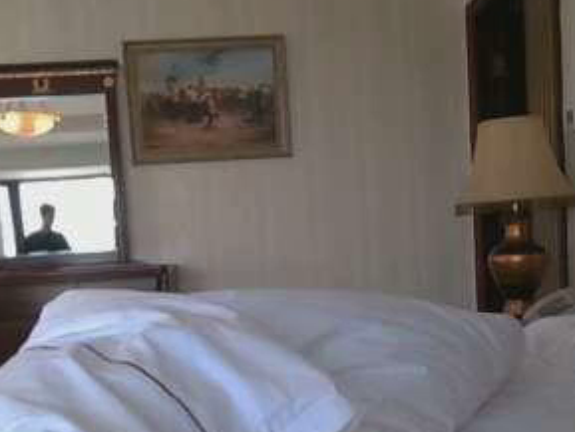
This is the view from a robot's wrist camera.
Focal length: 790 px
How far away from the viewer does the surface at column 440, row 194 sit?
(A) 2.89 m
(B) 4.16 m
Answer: B
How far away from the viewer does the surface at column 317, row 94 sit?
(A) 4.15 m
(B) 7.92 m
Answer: A
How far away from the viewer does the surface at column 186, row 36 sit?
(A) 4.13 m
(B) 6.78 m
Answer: A
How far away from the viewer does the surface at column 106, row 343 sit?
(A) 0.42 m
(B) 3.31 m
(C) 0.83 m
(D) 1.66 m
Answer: C
